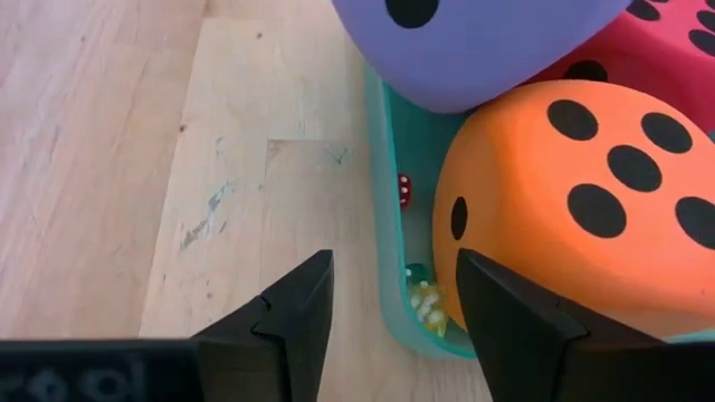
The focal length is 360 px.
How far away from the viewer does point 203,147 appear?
0.192 meters

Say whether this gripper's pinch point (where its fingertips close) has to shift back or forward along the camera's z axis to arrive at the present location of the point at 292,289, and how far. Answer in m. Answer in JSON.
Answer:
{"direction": "back", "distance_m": 0.030}

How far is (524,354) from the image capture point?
7.1cm

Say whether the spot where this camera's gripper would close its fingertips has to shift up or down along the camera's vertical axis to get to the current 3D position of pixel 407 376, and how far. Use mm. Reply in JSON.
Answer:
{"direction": "down", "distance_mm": 55}

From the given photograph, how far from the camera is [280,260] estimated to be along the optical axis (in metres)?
0.170

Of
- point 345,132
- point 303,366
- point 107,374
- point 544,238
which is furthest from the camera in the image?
point 345,132

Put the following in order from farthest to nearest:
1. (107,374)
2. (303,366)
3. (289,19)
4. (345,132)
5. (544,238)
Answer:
(289,19) > (345,132) > (544,238) > (303,366) > (107,374)

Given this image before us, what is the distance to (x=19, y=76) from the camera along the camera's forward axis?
0.197 metres

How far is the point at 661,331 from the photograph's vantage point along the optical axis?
0.105 m

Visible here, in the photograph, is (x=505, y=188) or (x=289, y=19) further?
(x=289, y=19)

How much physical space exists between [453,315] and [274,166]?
113mm

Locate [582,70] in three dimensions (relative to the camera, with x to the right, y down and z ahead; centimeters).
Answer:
(9.5, -5.6, 15.4)

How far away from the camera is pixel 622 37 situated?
0.141 meters

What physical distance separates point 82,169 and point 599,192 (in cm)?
21.9

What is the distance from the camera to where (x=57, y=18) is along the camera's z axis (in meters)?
0.220

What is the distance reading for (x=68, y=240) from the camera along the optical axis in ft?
0.529

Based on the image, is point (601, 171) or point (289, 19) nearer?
point (601, 171)

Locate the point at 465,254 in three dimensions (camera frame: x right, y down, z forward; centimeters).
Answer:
(3.0, 1.4, 10.2)

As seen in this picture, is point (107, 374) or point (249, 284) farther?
point (249, 284)

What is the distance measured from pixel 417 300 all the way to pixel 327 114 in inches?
4.58

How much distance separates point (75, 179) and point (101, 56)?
0.083 metres

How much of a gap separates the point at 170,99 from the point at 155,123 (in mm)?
17

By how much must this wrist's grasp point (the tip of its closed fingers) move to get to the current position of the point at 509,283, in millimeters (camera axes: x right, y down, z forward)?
(23, -1, -28)

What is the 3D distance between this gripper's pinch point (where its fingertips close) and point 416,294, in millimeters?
56

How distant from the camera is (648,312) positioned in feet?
0.332

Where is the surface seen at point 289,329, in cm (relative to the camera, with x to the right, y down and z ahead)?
(-1.2, 2.2, 6.4)

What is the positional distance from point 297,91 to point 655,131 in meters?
0.172
